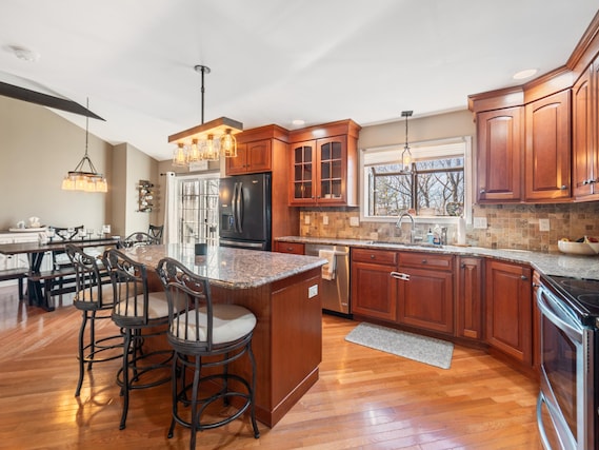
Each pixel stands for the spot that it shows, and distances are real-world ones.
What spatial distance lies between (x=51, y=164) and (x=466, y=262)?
22.9ft

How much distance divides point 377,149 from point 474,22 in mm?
1965

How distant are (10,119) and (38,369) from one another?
4849mm

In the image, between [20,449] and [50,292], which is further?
[50,292]

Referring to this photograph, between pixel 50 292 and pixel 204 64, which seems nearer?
pixel 204 64

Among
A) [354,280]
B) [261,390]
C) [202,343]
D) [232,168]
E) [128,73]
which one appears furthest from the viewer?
[232,168]

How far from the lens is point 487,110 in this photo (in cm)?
273

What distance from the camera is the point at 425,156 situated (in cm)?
342

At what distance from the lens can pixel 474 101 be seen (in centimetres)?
281

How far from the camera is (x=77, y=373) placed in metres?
2.25

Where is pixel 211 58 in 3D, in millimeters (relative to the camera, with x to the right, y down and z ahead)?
(-700, -1321, 2284)

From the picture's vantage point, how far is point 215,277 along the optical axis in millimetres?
1522

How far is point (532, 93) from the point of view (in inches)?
97.3

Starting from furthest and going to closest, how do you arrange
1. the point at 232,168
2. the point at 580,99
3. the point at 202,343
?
the point at 232,168 > the point at 580,99 > the point at 202,343

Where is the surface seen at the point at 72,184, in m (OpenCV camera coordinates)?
(-3.31, -0.58, 4.21)

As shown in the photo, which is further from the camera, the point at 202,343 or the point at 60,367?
the point at 60,367

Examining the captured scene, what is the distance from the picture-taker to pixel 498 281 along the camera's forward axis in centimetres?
237

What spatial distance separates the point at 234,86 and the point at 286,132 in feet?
4.38

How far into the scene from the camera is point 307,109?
3.29m

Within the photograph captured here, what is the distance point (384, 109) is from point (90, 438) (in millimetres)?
3656

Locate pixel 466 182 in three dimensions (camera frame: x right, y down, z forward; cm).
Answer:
(187, -47, 317)

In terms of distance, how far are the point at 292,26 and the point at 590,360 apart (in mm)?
2279

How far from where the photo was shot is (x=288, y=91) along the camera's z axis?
283 centimetres
